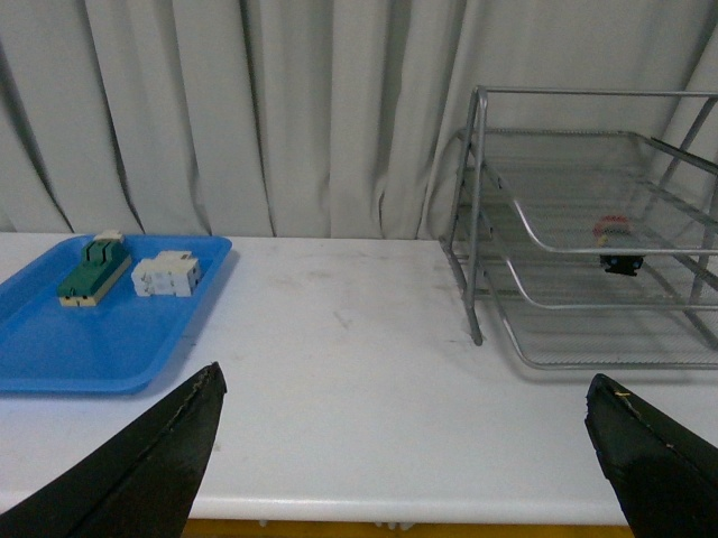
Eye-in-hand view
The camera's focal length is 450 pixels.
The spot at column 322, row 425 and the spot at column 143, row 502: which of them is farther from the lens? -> spot at column 322, row 425
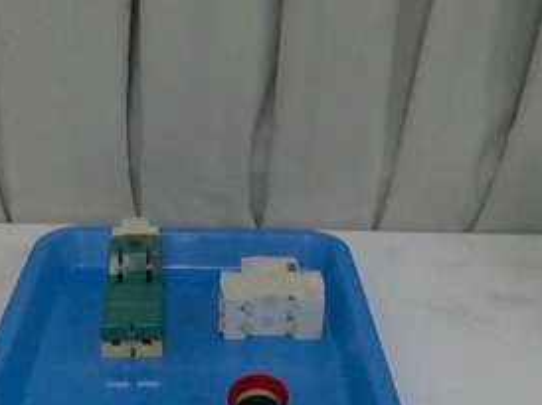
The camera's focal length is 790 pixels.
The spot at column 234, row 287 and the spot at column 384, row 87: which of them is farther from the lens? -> spot at column 384, row 87
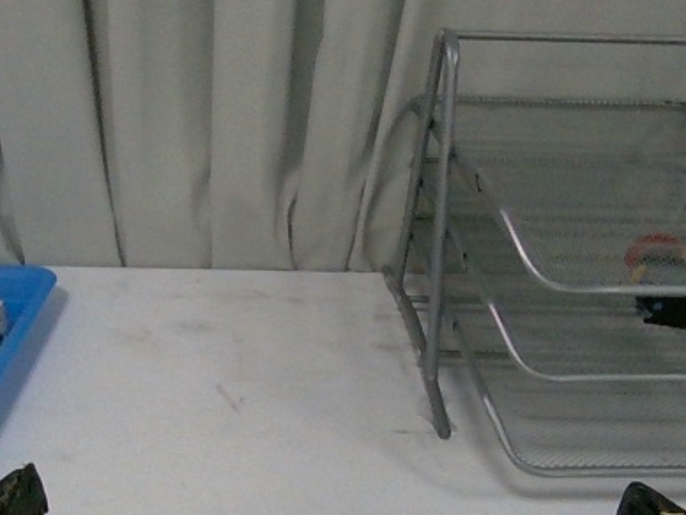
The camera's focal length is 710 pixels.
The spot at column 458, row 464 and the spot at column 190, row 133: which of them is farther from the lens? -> spot at column 190, row 133
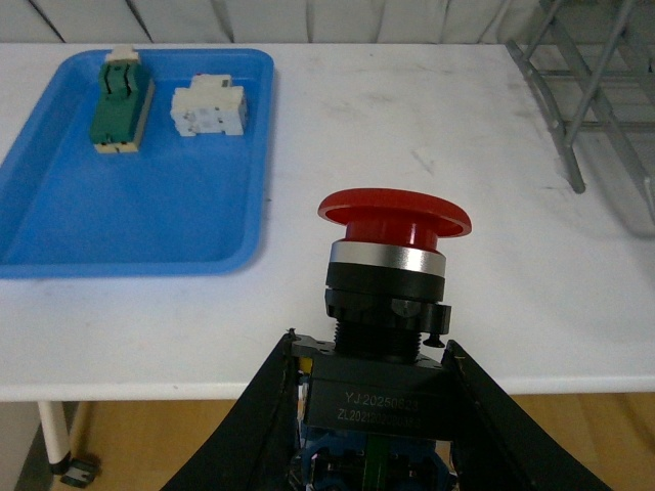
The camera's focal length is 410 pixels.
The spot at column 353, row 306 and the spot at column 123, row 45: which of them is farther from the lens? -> spot at column 123, row 45
